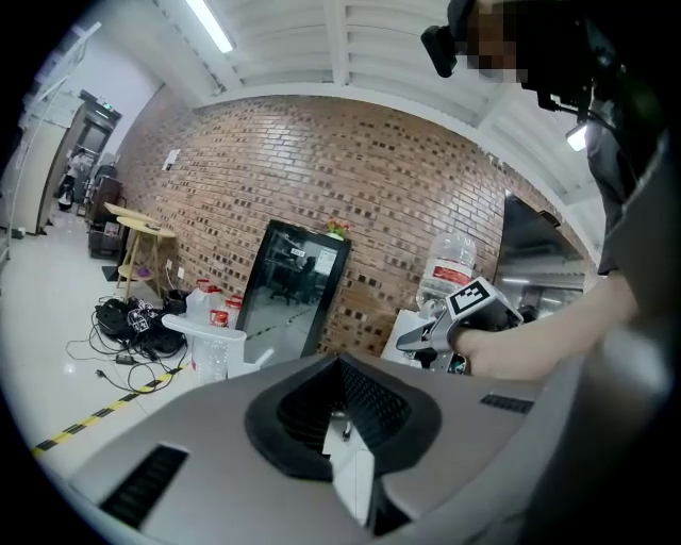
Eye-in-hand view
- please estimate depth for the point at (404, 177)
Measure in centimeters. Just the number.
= 108.8
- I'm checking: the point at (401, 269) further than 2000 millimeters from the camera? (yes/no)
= No
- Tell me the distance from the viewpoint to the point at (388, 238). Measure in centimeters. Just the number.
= 109.2
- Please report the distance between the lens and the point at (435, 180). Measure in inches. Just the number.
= 42.2
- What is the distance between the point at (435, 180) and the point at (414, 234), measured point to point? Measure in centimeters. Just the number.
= 51.2
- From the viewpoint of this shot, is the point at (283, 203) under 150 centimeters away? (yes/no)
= Yes
